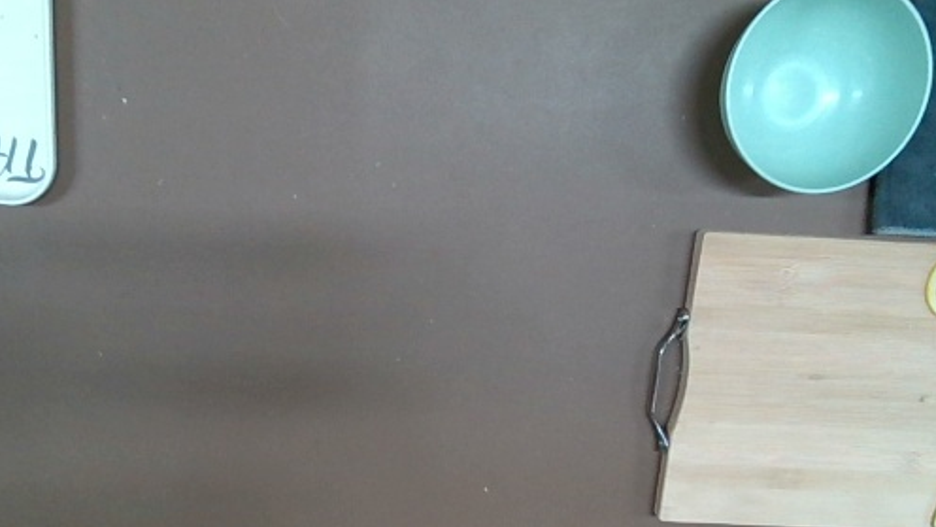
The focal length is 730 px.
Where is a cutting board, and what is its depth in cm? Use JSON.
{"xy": [829, 397], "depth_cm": 57.2}
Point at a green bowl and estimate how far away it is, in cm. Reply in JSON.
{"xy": [829, 68], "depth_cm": 50.0}
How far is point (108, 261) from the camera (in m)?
0.545
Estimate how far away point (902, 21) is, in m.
0.462
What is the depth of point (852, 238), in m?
0.547
